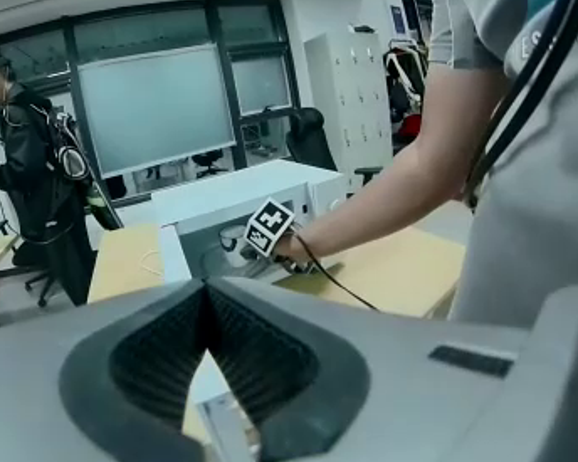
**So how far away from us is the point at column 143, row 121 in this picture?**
2304 mm

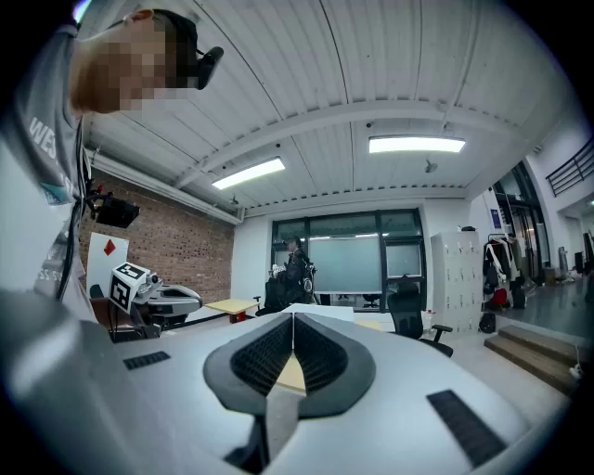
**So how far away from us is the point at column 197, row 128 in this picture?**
1354 mm

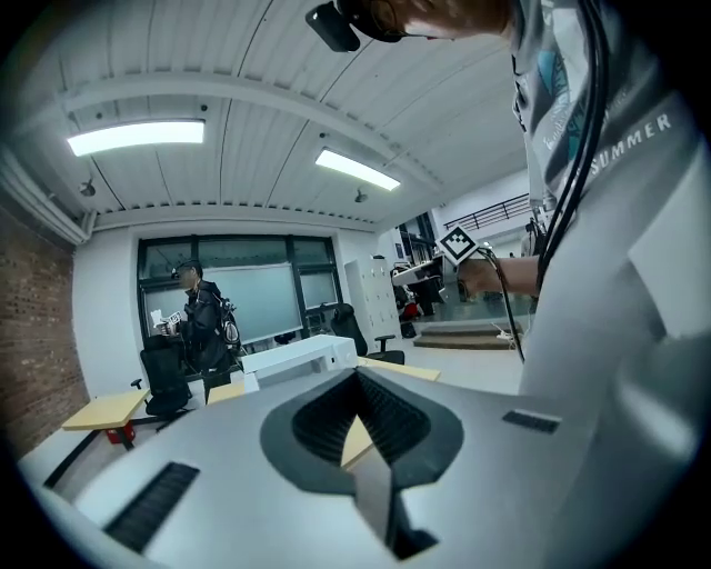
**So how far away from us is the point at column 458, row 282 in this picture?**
348 mm

